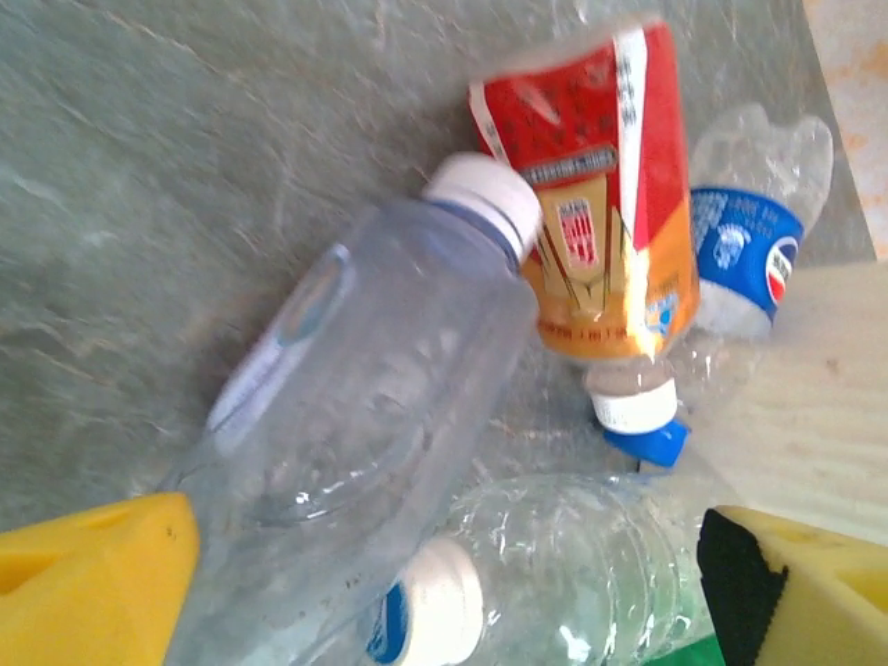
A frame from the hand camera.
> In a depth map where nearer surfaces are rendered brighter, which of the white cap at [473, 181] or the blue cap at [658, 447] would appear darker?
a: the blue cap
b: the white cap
a
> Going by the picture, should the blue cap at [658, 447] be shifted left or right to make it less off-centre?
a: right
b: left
b
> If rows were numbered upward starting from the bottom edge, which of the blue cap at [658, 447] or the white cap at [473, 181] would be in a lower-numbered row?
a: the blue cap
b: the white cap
a
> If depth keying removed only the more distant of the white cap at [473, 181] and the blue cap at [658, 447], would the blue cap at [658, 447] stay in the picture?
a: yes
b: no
b
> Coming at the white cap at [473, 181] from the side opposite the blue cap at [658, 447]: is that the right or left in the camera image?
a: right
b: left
b
